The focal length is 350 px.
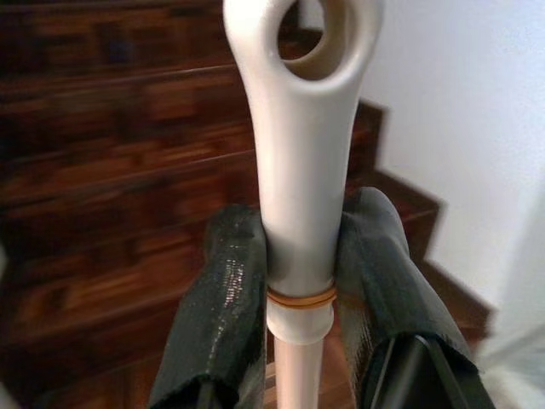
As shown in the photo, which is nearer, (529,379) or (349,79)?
(349,79)

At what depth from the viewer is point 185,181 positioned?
807mm

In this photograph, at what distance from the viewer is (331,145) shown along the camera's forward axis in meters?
0.07

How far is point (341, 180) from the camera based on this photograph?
3.07 inches

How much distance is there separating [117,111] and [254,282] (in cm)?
94.7

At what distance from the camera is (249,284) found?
6.5cm

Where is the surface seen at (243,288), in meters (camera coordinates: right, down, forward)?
(-0.006, 0.015, 0.063)

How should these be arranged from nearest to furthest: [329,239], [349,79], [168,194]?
[349,79], [329,239], [168,194]

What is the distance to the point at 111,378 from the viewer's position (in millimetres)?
772

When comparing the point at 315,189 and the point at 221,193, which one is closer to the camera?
the point at 315,189

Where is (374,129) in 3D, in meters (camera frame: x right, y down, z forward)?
(0.257, -0.197, 0.913)

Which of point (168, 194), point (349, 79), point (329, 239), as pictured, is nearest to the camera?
point (349, 79)

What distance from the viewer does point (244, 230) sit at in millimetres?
84

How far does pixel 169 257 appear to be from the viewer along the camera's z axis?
77.6cm

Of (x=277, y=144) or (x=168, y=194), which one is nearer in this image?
(x=277, y=144)

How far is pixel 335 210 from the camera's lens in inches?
3.18

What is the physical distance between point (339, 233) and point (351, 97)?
35 mm

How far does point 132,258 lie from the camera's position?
30.65 inches

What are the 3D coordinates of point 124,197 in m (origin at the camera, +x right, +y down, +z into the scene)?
(-0.343, -0.015, 0.784)

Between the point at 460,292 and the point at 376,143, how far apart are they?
415 millimetres

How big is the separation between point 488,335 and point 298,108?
87.7 centimetres

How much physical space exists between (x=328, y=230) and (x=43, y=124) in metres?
0.98

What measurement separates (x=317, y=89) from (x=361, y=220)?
3.7 cm
